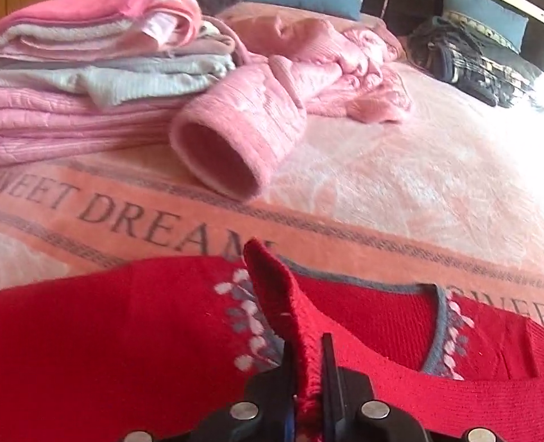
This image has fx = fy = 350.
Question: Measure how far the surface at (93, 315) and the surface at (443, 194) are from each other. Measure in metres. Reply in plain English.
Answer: Measured point to point, the surface at (93, 315) and the surface at (443, 194) are 0.438 metres apart.

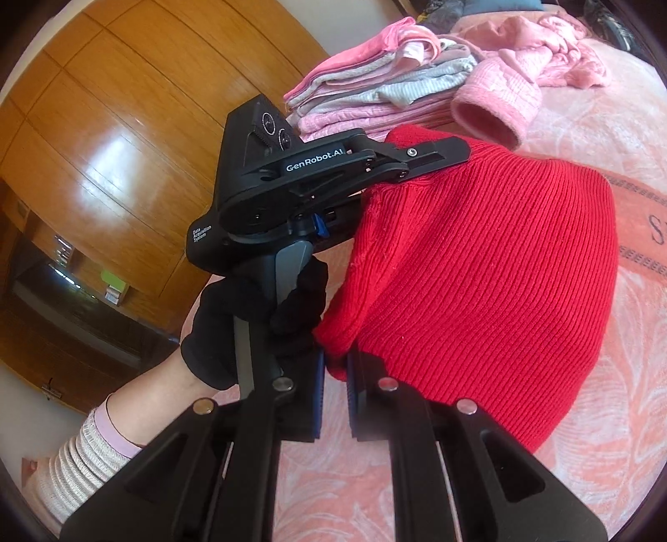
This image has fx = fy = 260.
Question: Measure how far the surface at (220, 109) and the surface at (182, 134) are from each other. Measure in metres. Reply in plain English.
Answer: Measured point to point, the surface at (220, 109) and the surface at (182, 134) are 0.305 metres apart.

